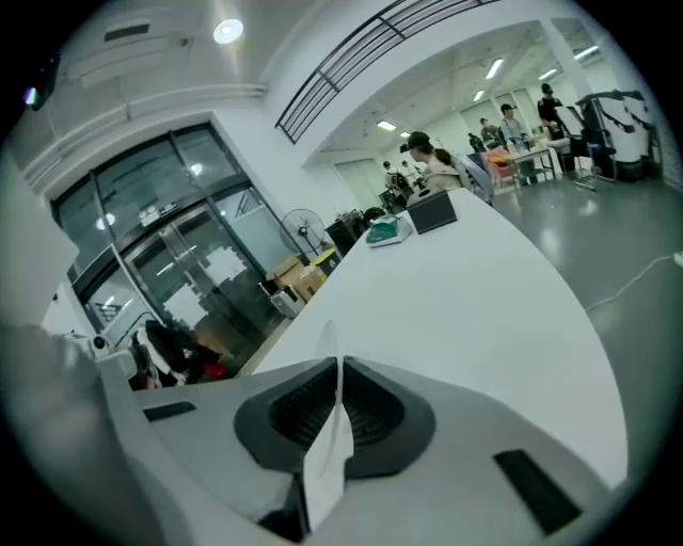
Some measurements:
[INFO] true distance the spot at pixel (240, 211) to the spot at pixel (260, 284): 1.48 m
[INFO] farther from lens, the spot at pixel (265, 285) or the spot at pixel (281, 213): the spot at pixel (281, 213)
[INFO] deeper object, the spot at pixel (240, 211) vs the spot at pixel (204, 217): the spot at pixel (240, 211)
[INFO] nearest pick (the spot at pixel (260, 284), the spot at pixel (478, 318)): the spot at pixel (478, 318)
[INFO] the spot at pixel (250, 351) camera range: 2.23 m
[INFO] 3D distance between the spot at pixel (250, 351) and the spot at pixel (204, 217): 2.31 m
